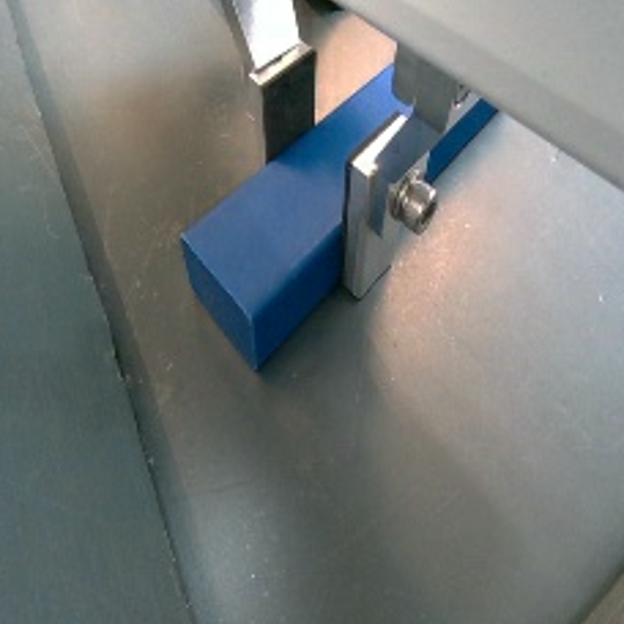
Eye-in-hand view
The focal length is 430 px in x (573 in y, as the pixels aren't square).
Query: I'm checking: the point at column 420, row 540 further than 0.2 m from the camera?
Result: no
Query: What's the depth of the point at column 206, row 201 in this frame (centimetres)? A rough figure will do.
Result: approx. 16 cm
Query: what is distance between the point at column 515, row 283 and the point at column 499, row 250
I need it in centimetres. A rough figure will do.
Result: approx. 1 cm
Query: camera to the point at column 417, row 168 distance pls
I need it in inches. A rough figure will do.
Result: approx. 5 in
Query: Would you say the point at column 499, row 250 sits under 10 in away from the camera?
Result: yes
